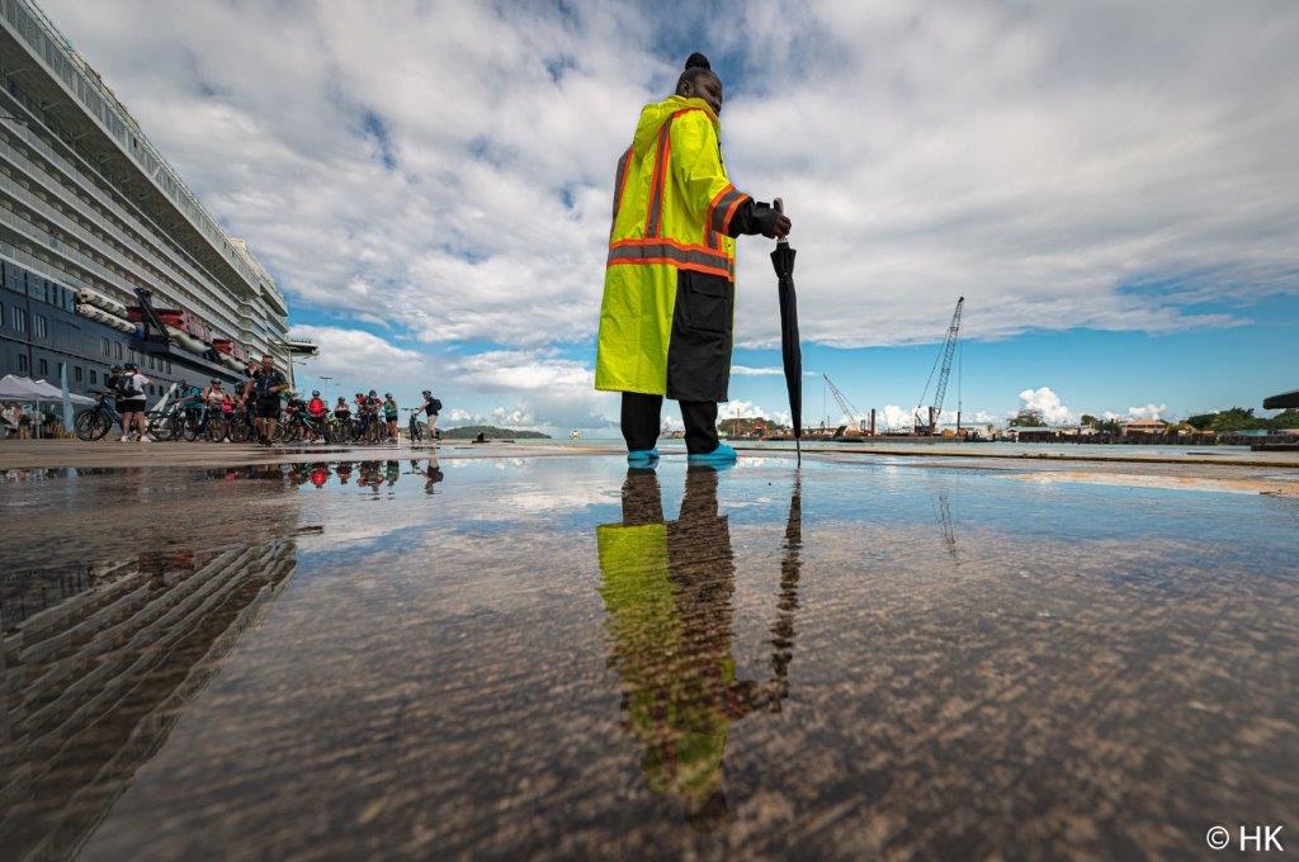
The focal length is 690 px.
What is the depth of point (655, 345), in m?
2.583
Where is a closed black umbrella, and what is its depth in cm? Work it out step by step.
Pixel: (790, 331)
Edges: (776, 199), (801, 462)
Apparent size = sqrt((801 - 776)^2 + (462 - 199)^2) = 264 px
True size ≈ 104.6 cm
Distance from the camera = focal length * true size / apparent size = 690 * 104.6 / 264 = 273.4 cm
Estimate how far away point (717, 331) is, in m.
2.630
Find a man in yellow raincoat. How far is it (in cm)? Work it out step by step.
Pixel: (672, 271)
Edges: (653, 463), (697, 53)
Apparent size = sqrt((697 - 653)^2 + (463 - 53)^2) = 412 px
True size ≈ 155.6 cm
Distance from the camera = focal length * true size / apparent size = 690 * 155.6 / 412 = 260.6 cm
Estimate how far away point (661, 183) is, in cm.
257.5
